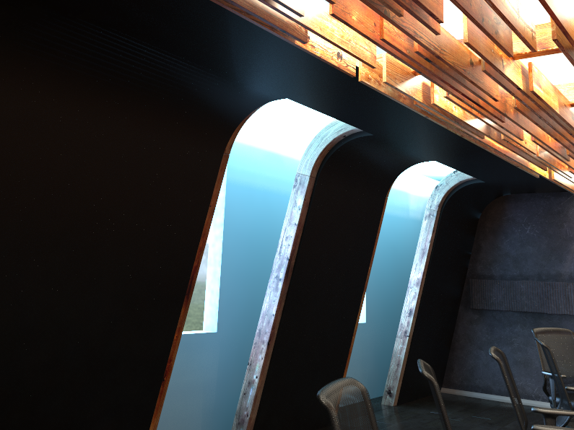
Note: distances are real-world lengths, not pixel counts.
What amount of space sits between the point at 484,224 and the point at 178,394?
19.4 feet

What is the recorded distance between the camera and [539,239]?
993 centimetres

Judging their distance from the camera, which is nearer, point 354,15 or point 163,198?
point 354,15

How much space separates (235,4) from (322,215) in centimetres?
401

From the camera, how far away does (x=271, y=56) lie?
405cm

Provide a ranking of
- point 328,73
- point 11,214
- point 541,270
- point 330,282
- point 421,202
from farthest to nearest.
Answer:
point 421,202
point 541,270
point 330,282
point 328,73
point 11,214

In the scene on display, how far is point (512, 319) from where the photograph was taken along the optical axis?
1009cm

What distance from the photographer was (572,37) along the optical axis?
3.24 meters

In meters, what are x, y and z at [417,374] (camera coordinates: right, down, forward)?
(1.89, 2.27, 9.74)

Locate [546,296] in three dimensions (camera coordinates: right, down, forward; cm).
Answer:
(384, 118, 981)

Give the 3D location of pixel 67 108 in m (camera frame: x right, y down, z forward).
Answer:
(-1.44, -0.69, 4.07)

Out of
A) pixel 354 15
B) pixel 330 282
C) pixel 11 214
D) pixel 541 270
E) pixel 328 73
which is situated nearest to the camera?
pixel 354 15

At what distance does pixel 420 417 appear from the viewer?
8640mm

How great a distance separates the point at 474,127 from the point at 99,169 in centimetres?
301

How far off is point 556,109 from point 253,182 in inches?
151

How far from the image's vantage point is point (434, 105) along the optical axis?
4728 millimetres

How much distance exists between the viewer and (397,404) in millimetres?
9410

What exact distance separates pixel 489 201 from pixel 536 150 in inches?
164

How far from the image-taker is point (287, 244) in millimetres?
6563

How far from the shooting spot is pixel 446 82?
404 cm

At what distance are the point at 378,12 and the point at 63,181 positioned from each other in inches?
95.1

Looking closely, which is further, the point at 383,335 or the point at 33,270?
the point at 383,335

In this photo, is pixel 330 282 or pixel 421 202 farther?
pixel 421 202
